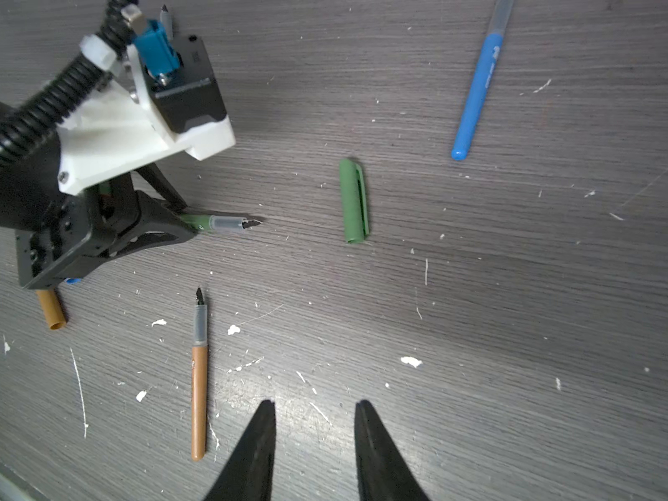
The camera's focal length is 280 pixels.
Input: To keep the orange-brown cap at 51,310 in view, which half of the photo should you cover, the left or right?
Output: Right
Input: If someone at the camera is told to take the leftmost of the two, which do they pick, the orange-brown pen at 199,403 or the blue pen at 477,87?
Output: The orange-brown pen
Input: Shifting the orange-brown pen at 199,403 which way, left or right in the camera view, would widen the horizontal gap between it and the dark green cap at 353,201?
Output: Left
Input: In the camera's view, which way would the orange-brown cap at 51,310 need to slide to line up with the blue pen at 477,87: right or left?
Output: Right
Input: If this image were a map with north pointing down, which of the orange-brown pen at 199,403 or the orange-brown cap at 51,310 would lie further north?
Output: The orange-brown pen
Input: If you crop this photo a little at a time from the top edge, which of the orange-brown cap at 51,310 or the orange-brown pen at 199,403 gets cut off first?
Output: The orange-brown cap
